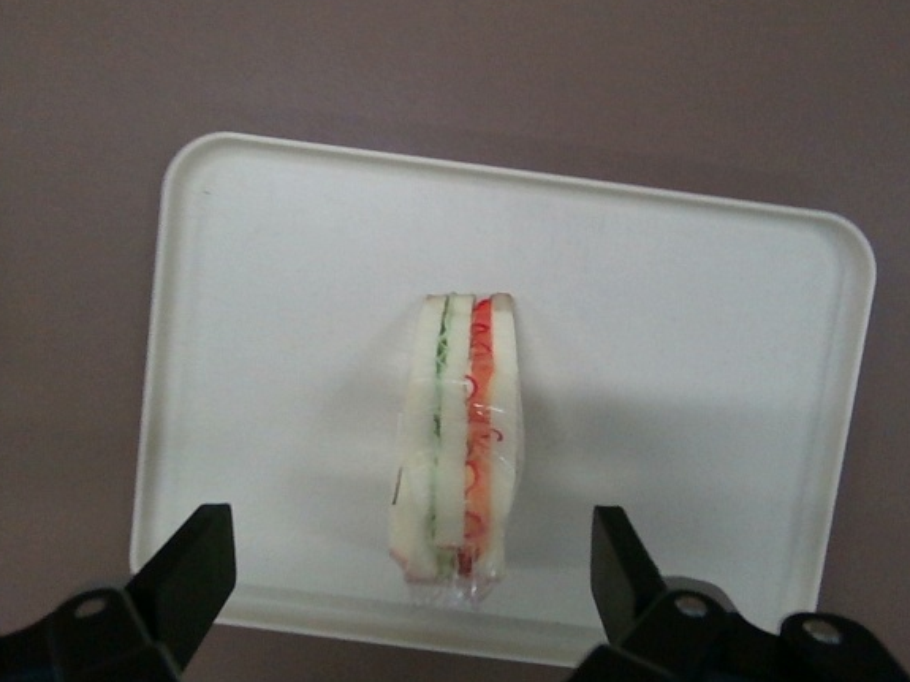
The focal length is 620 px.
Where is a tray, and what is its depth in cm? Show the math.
Location: (269, 279)
Edges: (146, 368), (843, 459)
Apparent size = √((843 − 146)² + (459 − 368)²) = 703 px
True size ≈ 37.8 cm
Distance = focal length × true size / apparent size = 620 × 37.8 / 703 = 33.3 cm
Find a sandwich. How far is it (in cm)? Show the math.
Location: (461, 443)
Edges: (444, 586), (474, 297)
Apparent size = √((474 − 444)² + (586 − 297)²) = 291 px
True size ≈ 12.4 cm
Distance = focal length × true size / apparent size = 620 × 12.4 / 291 = 26.4 cm
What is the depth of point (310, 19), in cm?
31.9
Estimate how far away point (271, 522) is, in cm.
33.4
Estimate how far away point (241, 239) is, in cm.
32.4
